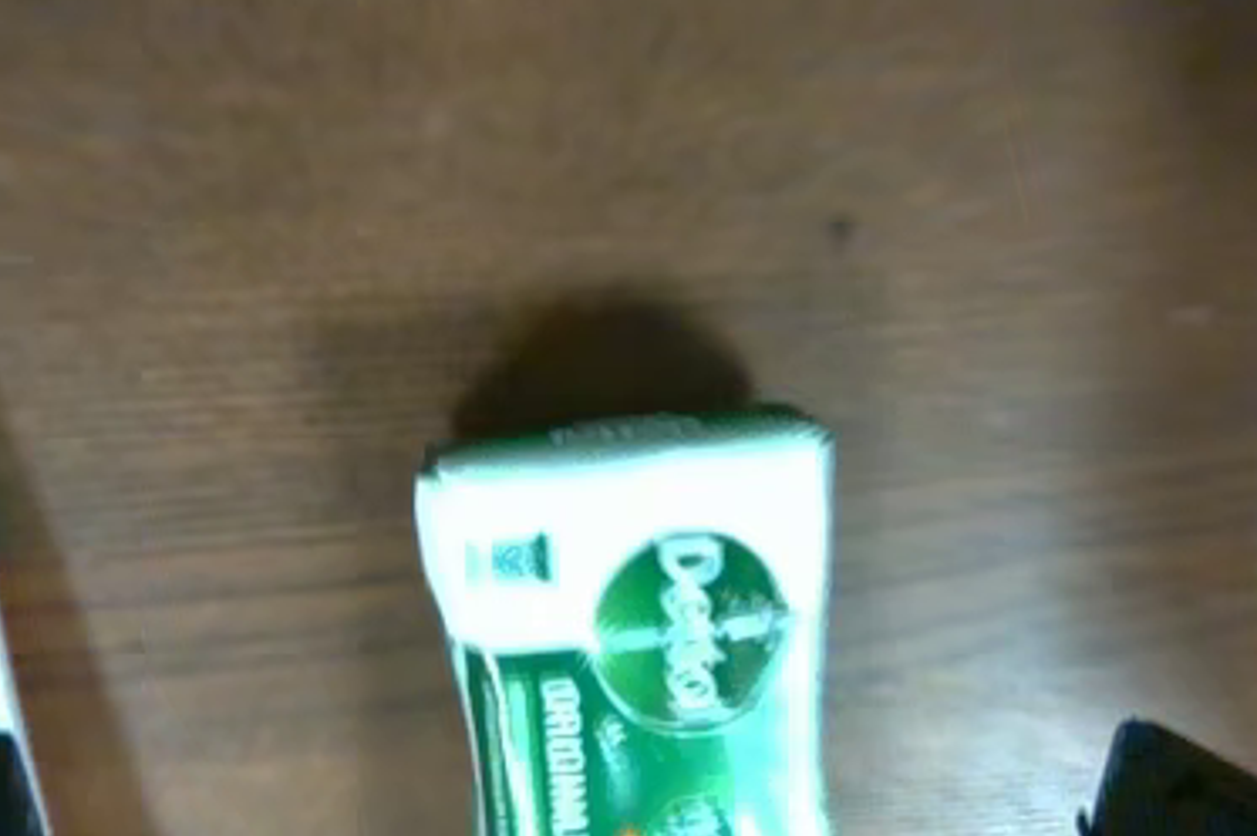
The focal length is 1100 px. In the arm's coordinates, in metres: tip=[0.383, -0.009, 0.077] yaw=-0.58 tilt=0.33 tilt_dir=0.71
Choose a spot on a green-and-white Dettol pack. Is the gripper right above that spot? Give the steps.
Green-and-white Dettol pack: pixel (628, 530)
Where the gripper would land: (534, 608)
Gap right in the picture ≈ 0.012 m
Gap up in the picture ≈ 0.010 m
Picture right, in the arm's axes = (cos(yaw), sin(yaw)) = (cos(-0.58), sin(-0.58)) = (0.836, -0.548)
Picture up, in the arm's axes = (-sin(yaw), cos(yaw)) = (0.548, 0.836)
Move = gap right × picture right + gap up × picture up = 0.012 × (0.836, -0.548) + 0.010 × (0.548, 0.836) = (0.016, 0.002) m
New position = tip + move = (0.383, -0.009) + (0.016, 0.002) = (0.399, -0.007) m
Distance to move = √(0.016² + 0.002²) = 0.016 m
Lined up (within 0.02 m)? 0.016 < 0.02, so yes
